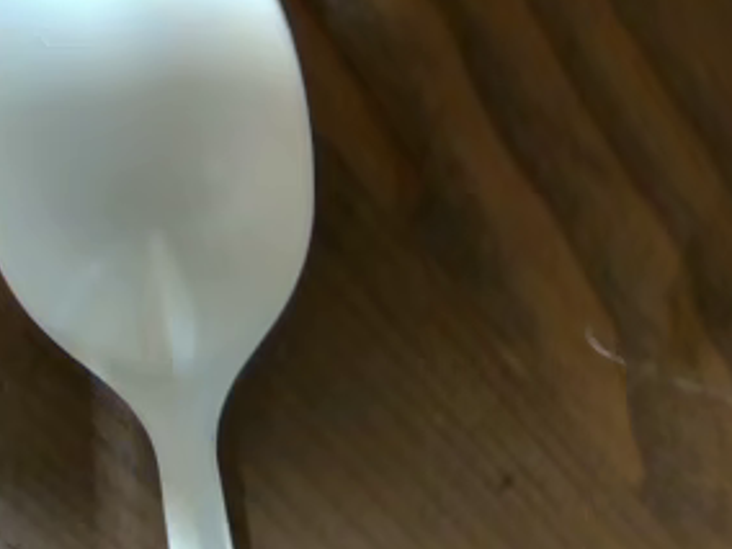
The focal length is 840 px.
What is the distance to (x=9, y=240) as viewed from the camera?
0.094 metres

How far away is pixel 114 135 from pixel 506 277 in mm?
55

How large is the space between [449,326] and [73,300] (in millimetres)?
51

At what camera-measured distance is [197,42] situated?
9.4 centimetres

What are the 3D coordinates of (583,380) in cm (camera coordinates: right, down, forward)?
(3.1, 1.5, 12.5)

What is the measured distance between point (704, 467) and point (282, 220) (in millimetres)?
79

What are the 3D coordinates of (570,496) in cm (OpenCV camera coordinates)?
(3.1, 3.4, 13.1)

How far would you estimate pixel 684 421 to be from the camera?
0.430 ft

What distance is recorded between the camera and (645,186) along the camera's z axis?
117mm

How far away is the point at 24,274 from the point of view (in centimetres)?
9.5

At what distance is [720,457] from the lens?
0.135m

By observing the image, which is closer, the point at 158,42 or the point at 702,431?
the point at 158,42

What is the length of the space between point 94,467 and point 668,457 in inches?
3.40

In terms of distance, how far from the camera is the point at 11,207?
0.305 feet

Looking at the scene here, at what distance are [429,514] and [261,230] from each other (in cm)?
5.3

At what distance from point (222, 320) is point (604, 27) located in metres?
0.059

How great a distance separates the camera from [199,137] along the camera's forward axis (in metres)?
0.097

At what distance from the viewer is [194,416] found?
10.8 centimetres

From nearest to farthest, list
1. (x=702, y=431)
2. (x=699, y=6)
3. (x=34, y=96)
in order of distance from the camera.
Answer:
(x=34, y=96)
(x=699, y=6)
(x=702, y=431)

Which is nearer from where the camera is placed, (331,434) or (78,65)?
(78,65)

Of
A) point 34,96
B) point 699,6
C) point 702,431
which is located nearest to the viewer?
point 34,96

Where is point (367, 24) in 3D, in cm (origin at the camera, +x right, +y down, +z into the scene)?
(0.0, -3.0, 10.2)

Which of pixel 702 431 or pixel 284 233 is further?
pixel 702 431
